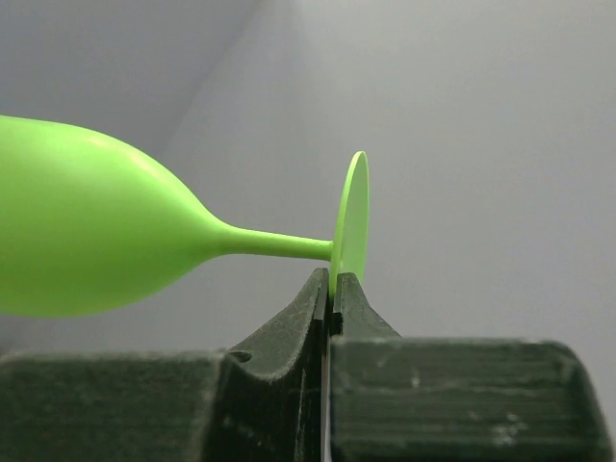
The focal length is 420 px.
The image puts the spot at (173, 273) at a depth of 164 mm.
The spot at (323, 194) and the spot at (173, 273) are 507 mm apart.
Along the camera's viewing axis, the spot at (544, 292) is 521 mm out.
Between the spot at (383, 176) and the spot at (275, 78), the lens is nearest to the spot at (383, 176).
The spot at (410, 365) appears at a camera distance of 32 mm.
